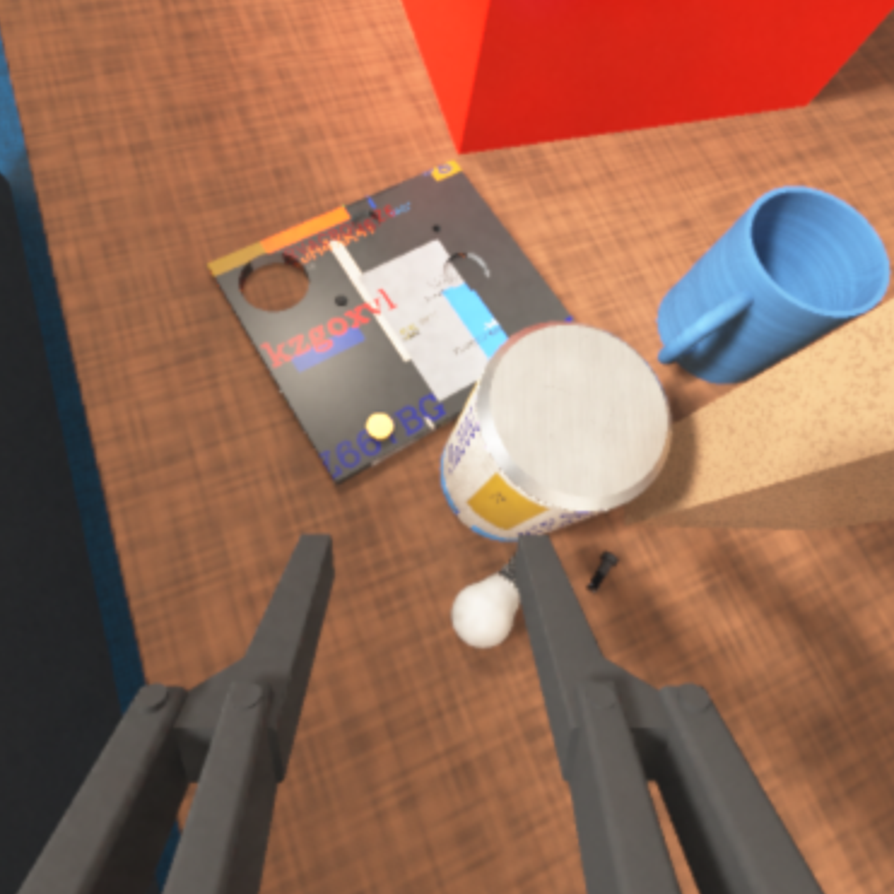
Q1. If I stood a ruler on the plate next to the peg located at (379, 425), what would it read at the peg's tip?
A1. 0.6 cm

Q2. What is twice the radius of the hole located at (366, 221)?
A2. 1.7 cm

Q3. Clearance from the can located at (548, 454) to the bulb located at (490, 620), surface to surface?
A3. 0.6 cm

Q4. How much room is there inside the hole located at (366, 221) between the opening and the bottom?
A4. 0.5 cm

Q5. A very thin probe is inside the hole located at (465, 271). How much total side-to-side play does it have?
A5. 2.8 cm

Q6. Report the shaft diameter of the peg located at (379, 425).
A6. 1.3 cm

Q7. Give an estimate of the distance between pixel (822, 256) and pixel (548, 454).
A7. 23.6 cm

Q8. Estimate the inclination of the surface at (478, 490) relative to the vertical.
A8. 0 deg

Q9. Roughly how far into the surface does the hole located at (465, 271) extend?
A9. 0.4 cm

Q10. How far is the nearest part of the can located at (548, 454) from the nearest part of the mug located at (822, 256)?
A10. 6.2 cm

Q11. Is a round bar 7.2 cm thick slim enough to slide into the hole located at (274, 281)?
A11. no

